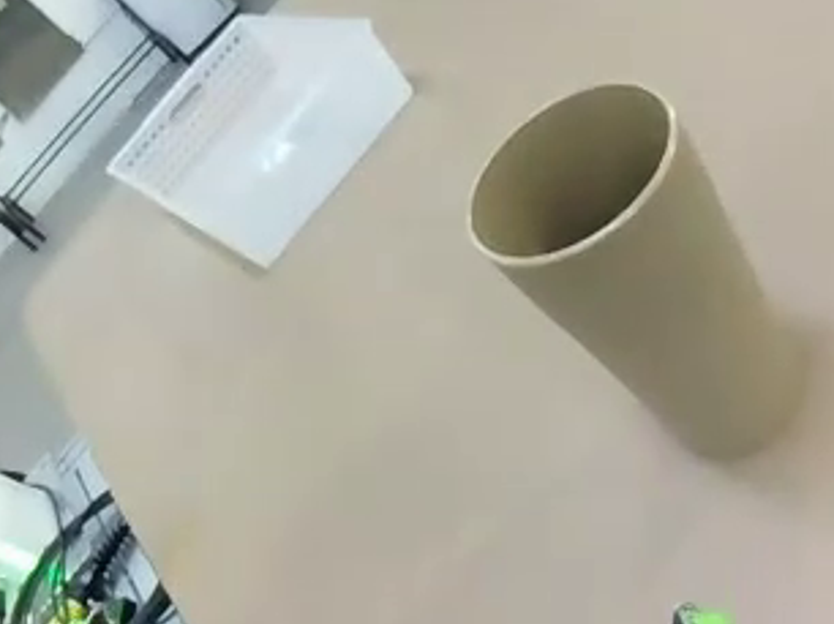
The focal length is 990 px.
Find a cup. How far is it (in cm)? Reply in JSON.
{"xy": [636, 271], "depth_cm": 32.3}
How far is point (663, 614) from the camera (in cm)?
39.3
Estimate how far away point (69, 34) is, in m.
3.901
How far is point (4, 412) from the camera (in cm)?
306.1
